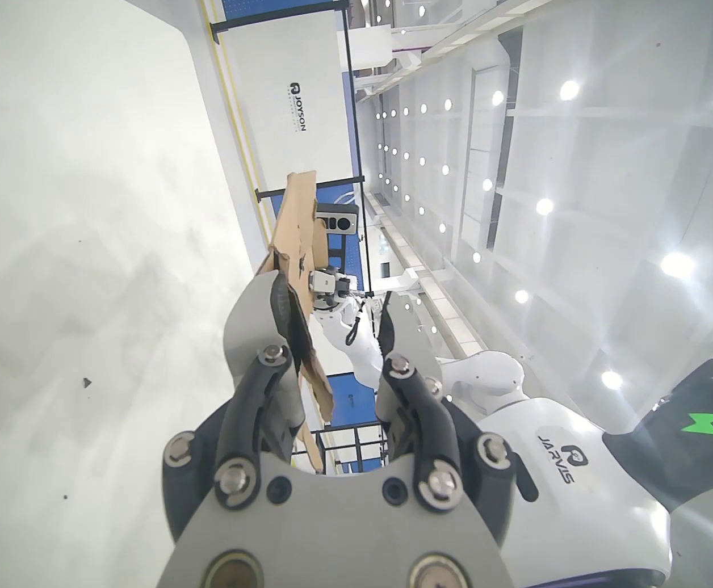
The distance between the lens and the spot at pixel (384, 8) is 188.2 inches.
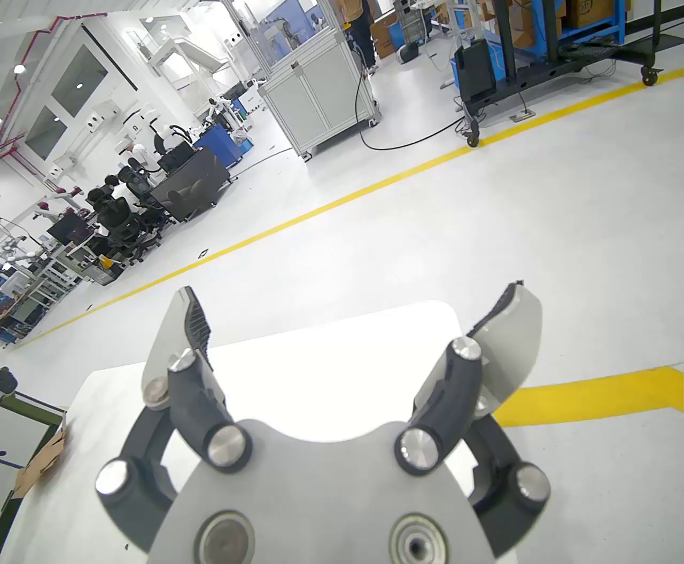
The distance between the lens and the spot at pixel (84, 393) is 24.7 inches.
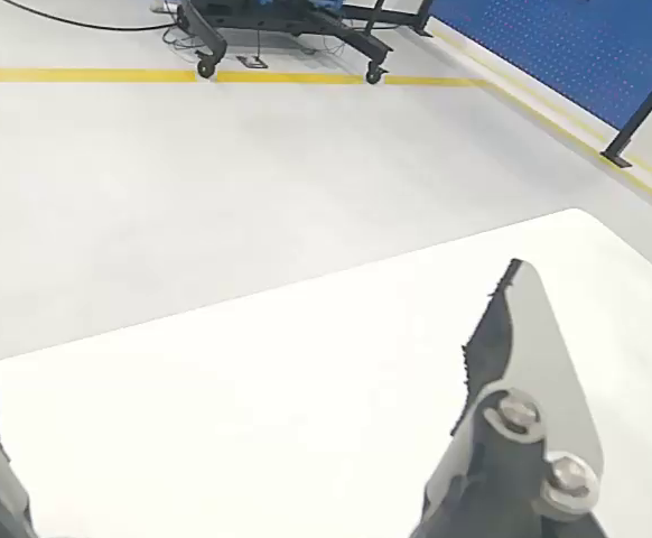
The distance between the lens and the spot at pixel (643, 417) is 21.3 inches.
